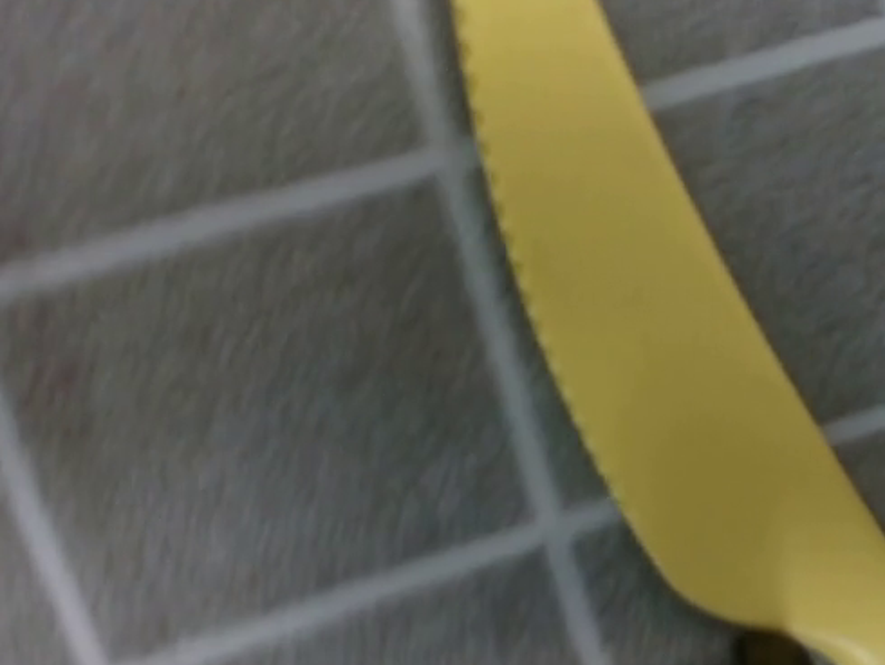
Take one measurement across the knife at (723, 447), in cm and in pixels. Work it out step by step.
Physical size ≈ 2.2 cm
Edges: (621, 509), (802, 401)
Size in the image = sqrt((802 - 621)^2 + (509 - 401)^2) = 211 px
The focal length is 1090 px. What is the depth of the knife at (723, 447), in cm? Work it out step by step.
Distance = focal length * physical size / size in the image = 1090 * 2.2 / 211 = 11.4 cm
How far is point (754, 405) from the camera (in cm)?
11.2
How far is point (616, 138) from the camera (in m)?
0.106
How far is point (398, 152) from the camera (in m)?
0.104
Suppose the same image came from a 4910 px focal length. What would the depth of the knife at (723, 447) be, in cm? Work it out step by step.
Distance = focal length * physical size / size in the image = 4910 * 2.2 / 211 = 51.2 cm
